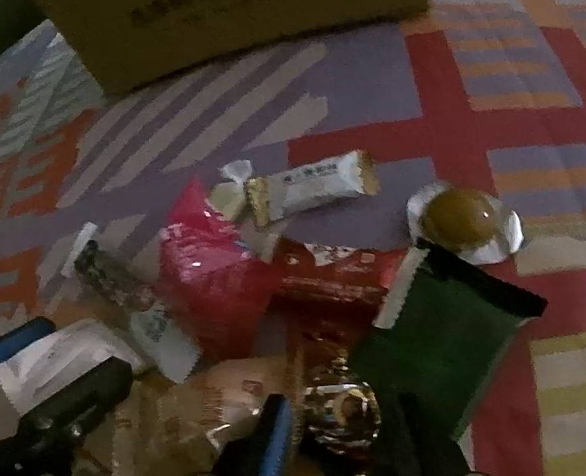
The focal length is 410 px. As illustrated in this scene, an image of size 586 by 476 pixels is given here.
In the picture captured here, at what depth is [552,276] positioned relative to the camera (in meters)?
0.13

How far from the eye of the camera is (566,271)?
0.13 m

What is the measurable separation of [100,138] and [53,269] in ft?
0.33

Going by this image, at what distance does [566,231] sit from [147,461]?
0.18 meters

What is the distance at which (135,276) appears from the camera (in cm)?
19.8

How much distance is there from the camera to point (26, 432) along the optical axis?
3.99 inches

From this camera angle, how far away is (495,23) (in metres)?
0.21

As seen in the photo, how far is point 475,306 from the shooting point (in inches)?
5.08

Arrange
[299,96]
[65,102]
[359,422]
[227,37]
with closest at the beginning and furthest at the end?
[359,422] < [299,96] < [227,37] < [65,102]

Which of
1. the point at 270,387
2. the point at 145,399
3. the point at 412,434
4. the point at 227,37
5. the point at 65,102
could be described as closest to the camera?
the point at 412,434

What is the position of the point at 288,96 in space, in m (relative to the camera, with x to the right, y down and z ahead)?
(-0.004, -0.080, 0.223)

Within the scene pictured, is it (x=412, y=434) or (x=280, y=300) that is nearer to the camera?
(x=412, y=434)

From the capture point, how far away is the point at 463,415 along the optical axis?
114 millimetres

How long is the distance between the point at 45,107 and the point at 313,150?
31.6 cm

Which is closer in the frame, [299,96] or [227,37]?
[299,96]

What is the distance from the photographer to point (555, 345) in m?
0.12

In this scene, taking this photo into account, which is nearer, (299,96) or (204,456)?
(204,456)

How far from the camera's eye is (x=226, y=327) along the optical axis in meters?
0.14

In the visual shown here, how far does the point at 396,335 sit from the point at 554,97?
150mm

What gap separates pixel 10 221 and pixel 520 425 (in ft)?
1.16

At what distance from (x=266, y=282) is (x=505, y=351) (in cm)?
8.3

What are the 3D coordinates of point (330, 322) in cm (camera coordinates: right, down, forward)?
(1.3, 3.0, 14.5)

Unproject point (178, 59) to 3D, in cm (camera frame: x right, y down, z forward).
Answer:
(-7.9, -12.2, 25.6)
